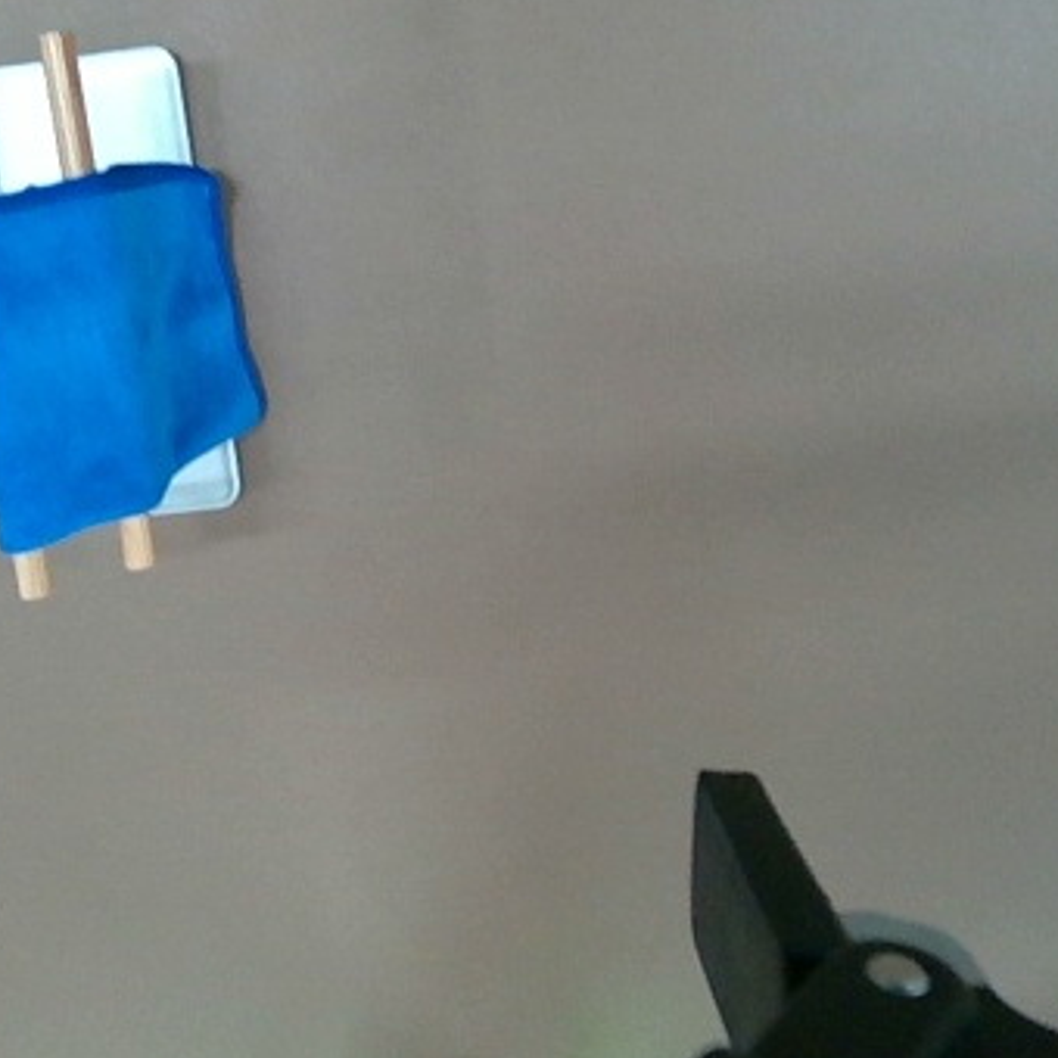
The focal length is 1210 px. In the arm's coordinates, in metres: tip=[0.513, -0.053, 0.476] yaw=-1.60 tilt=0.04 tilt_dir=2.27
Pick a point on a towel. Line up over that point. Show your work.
Towel: pixel (94, 371)
Where the gripper would land: (425, 401)
Gap right in the image ≈ -0.141 m
Gap up in the image ≈ 0.030 m
Image right, in the arm's axes = (cos(yaw), sin(yaw)) = (cos(-1.60), sin(-1.60)) = (-0.029, -1.000)
Image up, in the arm's axes = (-sin(yaw), cos(yaw)) = (1.000, -0.029)
Move = gap right * image right + gap up * image up = -0.141 * (-0.029, -1.000) + 0.030 * (1.000, -0.029) = (0.034, 0.140) m
Target = tip + move = (0.513, -0.053) + (0.034, 0.140) = (0.547, 0.087) m
Length of the move = sqrt(0.034^2 + 0.140^2) = 0.144 m
Lined up to begin with (within 0.02 m)? 0.144 >= 0.02, so no
